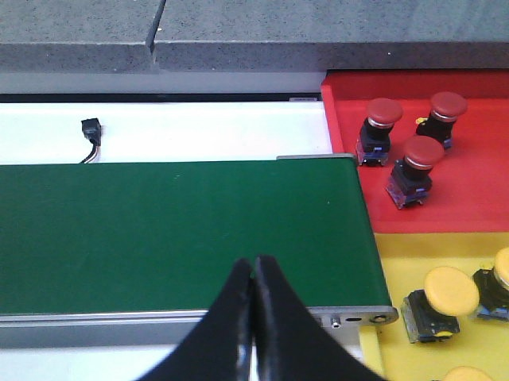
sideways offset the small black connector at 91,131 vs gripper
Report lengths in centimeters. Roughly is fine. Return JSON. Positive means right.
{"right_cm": -21}
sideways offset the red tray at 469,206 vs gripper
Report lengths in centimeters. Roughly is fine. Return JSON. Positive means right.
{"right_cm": 23}
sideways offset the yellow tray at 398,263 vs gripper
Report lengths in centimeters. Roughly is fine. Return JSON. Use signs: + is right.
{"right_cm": 14}
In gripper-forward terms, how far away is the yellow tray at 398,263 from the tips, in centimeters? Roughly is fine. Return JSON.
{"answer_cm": 23}
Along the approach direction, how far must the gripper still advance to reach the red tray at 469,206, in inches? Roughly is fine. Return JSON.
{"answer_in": 11}
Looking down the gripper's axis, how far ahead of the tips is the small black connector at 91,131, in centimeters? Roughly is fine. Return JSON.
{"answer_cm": 38}
